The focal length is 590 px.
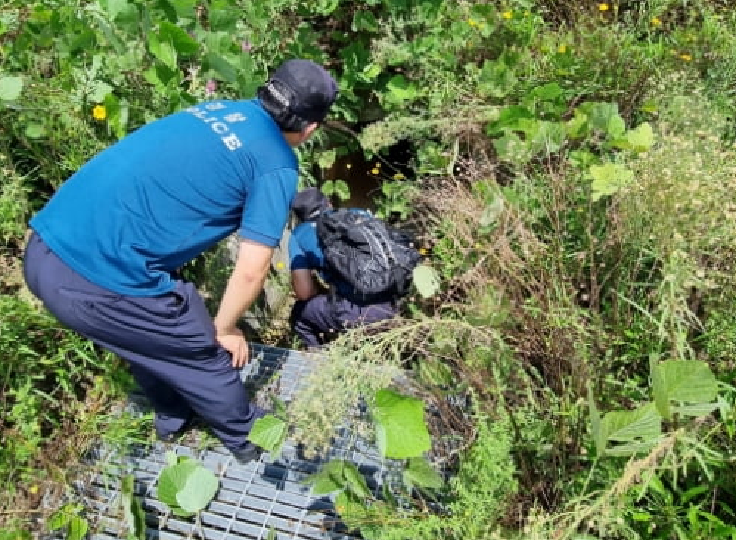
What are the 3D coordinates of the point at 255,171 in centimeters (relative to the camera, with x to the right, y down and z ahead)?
(-34, -29, 175)

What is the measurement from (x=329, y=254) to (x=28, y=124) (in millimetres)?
1327

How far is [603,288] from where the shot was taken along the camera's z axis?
2.08 metres

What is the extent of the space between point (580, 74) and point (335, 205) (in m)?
1.50

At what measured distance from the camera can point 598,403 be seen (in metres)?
1.81

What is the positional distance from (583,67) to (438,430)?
6.55 ft

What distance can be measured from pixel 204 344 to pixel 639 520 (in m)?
1.35

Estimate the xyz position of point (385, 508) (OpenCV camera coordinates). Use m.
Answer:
(0.05, 0.66, 1.64)

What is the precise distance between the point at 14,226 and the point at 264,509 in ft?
4.97

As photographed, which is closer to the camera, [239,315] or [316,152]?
[239,315]

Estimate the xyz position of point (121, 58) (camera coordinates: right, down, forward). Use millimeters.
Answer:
(-1010, -868, 2381)

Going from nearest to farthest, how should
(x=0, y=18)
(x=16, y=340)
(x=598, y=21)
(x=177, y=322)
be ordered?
(x=177, y=322) < (x=16, y=340) < (x=0, y=18) < (x=598, y=21)

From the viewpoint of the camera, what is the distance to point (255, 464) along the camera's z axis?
6.75ft

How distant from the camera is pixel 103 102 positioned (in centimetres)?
242

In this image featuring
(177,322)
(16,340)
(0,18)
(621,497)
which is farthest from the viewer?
(0,18)

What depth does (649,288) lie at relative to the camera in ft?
6.60

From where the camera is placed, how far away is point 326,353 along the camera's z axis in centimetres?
175

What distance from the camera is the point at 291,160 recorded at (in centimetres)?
181

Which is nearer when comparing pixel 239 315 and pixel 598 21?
pixel 239 315

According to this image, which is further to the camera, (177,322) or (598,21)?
(598,21)

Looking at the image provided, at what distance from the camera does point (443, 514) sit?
170cm

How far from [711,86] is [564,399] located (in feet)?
5.97

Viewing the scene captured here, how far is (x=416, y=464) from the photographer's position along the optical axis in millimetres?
1560
